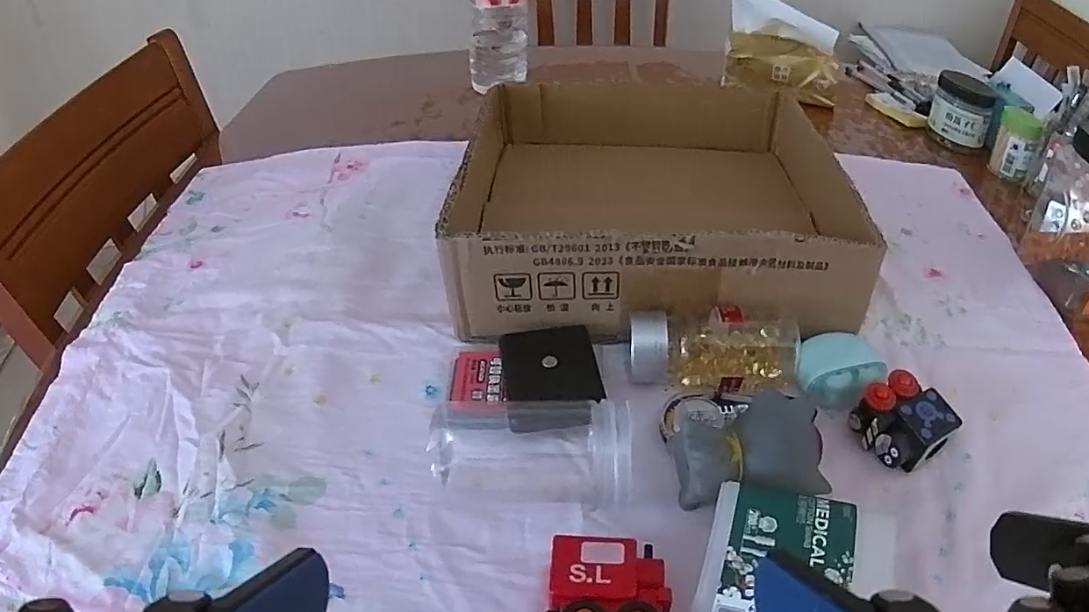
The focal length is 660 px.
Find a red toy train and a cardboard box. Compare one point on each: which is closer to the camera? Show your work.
Red toy train: pixel (611, 597), depth ~ 25.4 cm
Cardboard box: pixel (591, 205), depth ~ 46.9 cm
Compare the depths: 25.4 < 46.9
Answer: red toy train
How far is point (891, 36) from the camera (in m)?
1.177
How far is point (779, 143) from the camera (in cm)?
51.1
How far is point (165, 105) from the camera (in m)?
0.602
